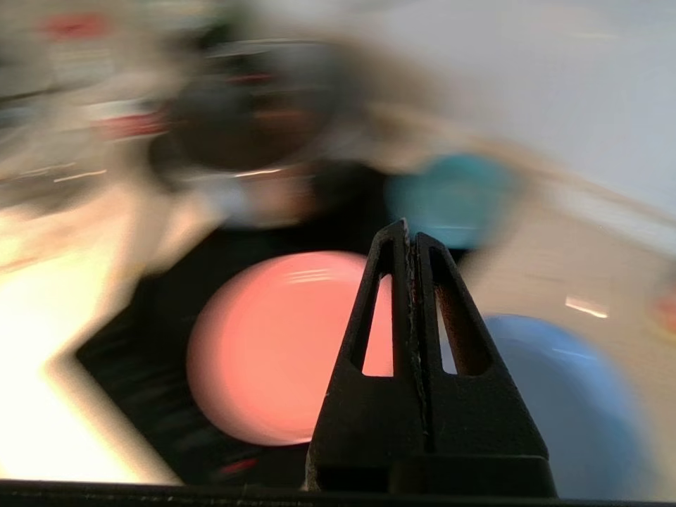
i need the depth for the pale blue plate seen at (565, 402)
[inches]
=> about 15.5 in
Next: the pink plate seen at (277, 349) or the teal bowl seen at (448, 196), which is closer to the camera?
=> the pink plate
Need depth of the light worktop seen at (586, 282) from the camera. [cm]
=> about 46.1 cm
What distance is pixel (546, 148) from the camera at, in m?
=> about 0.522 m
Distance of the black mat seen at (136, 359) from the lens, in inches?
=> about 19.9 in
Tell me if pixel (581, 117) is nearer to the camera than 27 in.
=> yes
